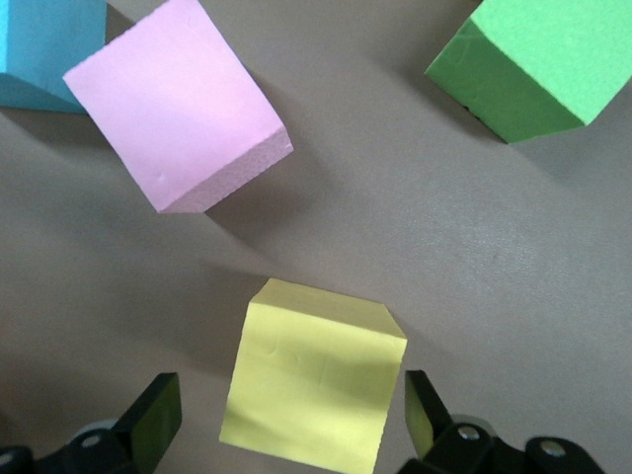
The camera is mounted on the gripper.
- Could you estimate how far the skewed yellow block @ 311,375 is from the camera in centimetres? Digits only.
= 14.9
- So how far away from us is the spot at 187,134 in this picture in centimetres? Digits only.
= 14.4
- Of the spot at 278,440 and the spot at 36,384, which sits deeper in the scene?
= spot at 36,384
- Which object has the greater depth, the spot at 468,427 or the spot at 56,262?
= spot at 56,262
